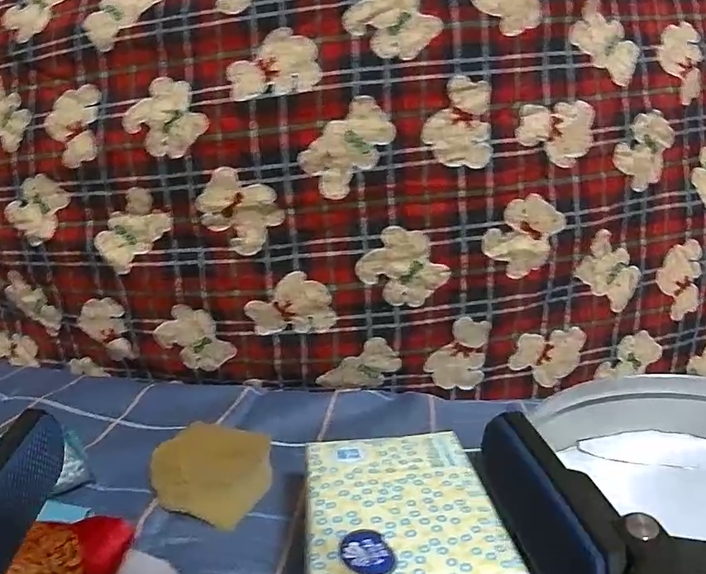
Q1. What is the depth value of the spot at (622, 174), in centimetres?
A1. Around 41.0 cm.

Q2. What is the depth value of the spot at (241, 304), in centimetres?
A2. Around 44.2 cm.

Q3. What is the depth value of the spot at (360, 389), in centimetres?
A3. Around 47.6 cm.

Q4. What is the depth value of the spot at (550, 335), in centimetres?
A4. Around 45.7 cm.

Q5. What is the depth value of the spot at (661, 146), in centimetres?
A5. Around 40.4 cm.

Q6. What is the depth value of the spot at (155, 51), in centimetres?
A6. Around 38.1 cm.

